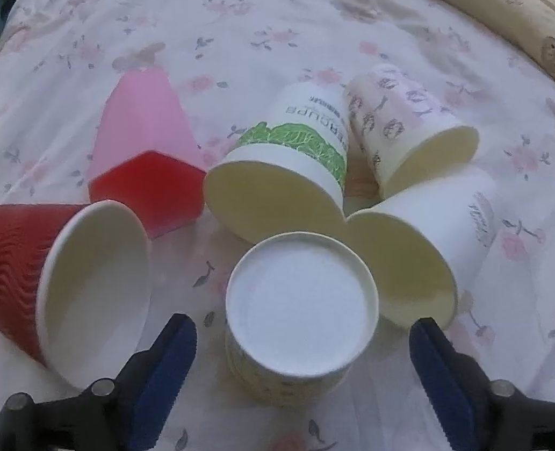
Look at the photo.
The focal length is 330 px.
Q: Distance of the pale patterned cup at (x=407, y=130) relative to the point at (x=510, y=183)?
A. 9 cm
B. 13 cm
A: B. 13 cm
Q: How far into the scene is the green-leaf cup at (x=283, y=173), counting from the camera?
A. 7 cm
B. 61 cm
C. 14 cm
D. 29 cm
A: C. 14 cm
Q: What's the depth to the pink faceted cup at (x=144, y=157)?
A. 14 cm
B. 10 cm
A: A. 14 cm
Q: is the white tree-print cup at (x=423, y=249) more distant from the lens than the red ribbed cup at (x=30, y=286)
A. No
B. Yes
A: B. Yes
